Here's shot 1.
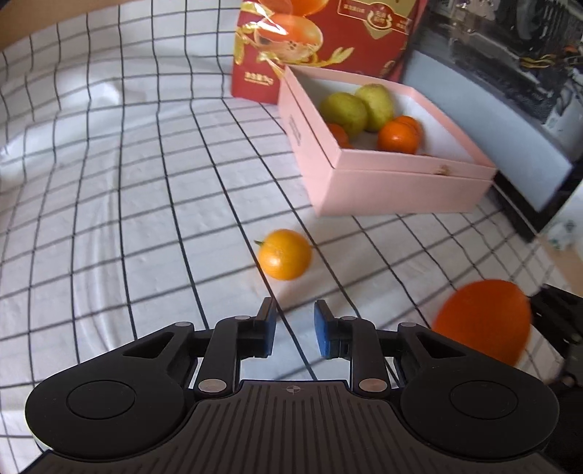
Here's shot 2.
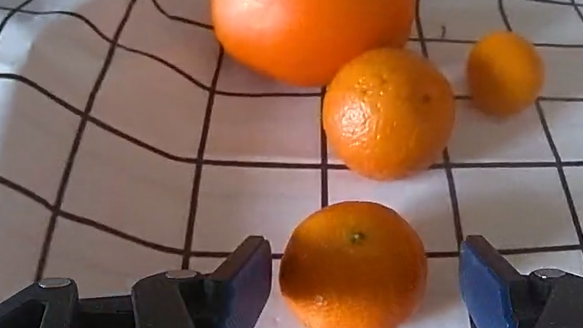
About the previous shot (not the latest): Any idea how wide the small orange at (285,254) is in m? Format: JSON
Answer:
{"result_m": 0.034}
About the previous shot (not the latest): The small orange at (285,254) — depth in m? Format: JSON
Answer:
{"result_m": 0.167}
